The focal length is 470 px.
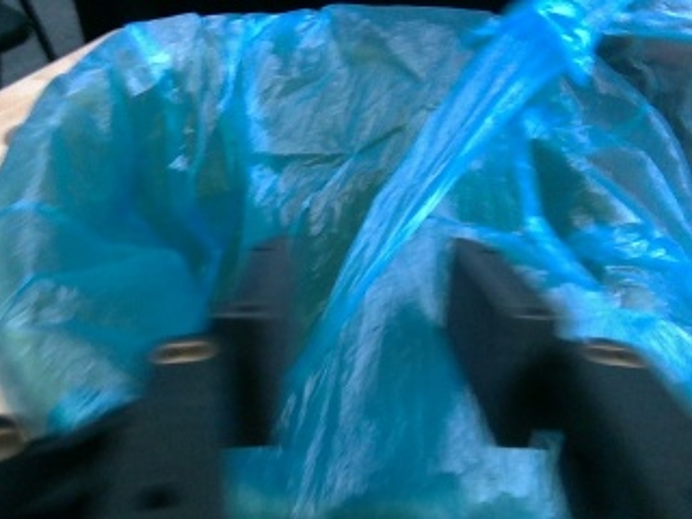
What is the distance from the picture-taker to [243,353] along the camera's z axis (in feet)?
0.232

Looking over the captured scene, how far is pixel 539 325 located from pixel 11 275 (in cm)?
11.0

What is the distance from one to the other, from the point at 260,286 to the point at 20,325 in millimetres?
59

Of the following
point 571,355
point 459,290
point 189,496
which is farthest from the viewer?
point 459,290

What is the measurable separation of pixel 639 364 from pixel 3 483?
0.267 feet

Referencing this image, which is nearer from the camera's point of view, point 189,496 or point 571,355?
point 189,496

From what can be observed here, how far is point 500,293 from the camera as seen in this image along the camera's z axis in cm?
7.9

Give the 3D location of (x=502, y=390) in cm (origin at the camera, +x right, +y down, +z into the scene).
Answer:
(2.5, 2.1, 7.6)

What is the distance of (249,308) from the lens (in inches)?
2.83

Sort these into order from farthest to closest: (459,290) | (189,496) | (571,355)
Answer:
1. (459,290)
2. (571,355)
3. (189,496)

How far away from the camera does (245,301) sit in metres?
0.074

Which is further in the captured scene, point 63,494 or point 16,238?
point 16,238

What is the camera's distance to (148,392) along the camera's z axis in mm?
59

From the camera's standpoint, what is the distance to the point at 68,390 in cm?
9.2

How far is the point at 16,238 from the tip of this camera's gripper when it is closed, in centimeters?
8.6

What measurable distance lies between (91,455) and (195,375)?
0.016 m

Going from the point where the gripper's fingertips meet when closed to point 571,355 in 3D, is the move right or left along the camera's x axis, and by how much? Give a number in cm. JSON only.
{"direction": "right", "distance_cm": 2.7}

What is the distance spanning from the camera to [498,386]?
0.252 ft

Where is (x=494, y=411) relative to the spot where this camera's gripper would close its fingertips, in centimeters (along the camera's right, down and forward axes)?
(2.0, 1.8, -3.5)

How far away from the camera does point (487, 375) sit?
0.081 m

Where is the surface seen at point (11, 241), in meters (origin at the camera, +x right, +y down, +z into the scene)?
(-0.081, -0.004, 0.110)

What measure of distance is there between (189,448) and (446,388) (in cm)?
6.6

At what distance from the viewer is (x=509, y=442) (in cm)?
7.9

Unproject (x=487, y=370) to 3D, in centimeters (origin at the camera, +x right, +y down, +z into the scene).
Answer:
(2.4, 1.9, 8.1)

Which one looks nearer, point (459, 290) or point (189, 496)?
point (189, 496)

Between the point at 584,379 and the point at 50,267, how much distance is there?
114mm
